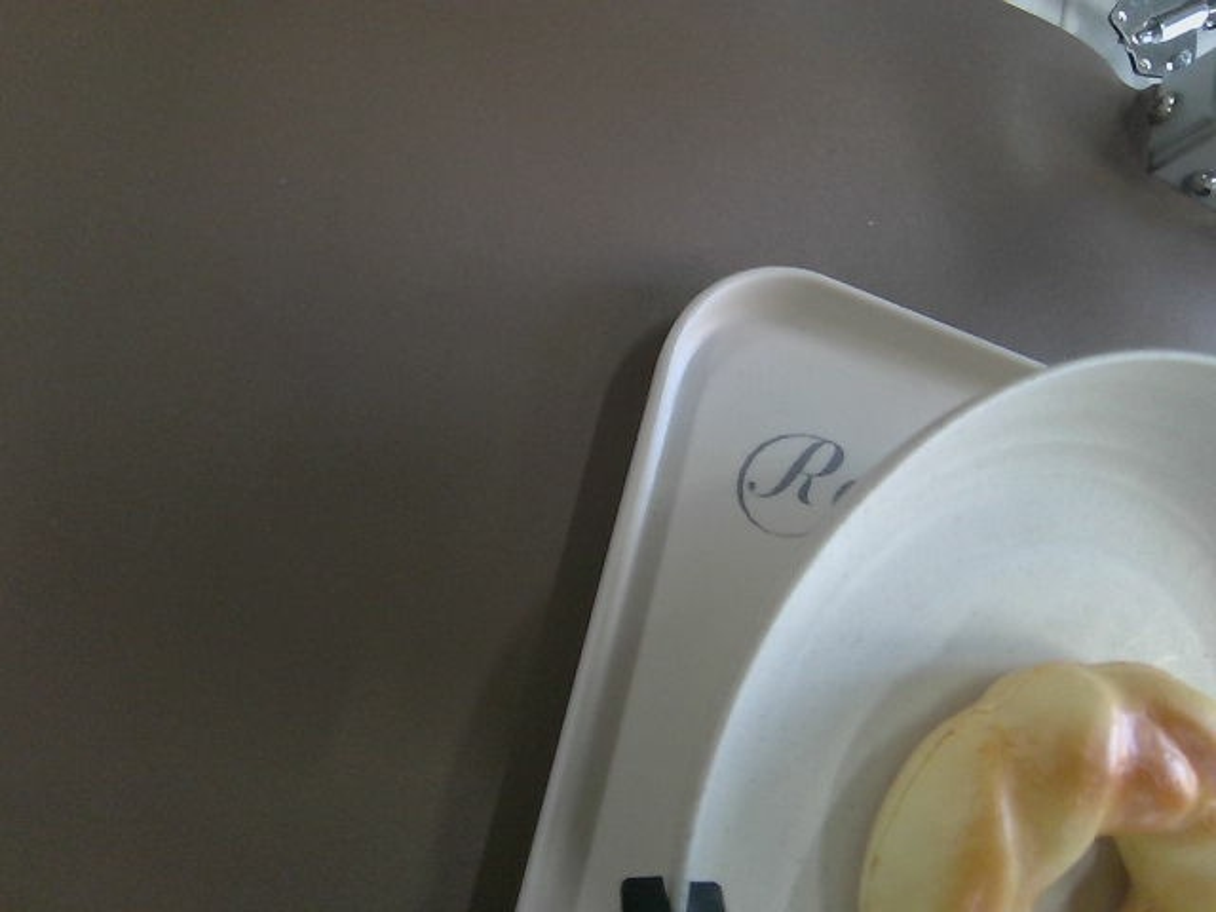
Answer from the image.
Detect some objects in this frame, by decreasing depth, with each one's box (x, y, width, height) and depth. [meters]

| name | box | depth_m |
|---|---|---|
| white tray | [517, 268, 520, 644] | 0.250 |
| white bowl | [682, 352, 534, 560] | 0.196 |
| bread ring | [861, 663, 355, 249] | 0.175 |

